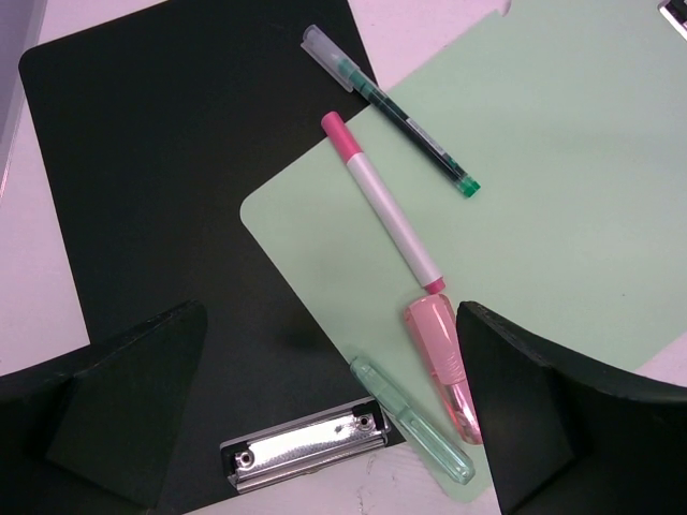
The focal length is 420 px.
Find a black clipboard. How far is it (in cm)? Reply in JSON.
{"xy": [162, 192], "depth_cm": 26.1}
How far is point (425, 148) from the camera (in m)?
0.247
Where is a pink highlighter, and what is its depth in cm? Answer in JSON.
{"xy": [442, 371], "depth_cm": 22.8}
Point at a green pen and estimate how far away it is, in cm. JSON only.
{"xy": [392, 113], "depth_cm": 24.8}
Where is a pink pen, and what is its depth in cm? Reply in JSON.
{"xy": [381, 204], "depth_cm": 24.5}
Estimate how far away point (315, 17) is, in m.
0.265
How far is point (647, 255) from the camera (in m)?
0.241
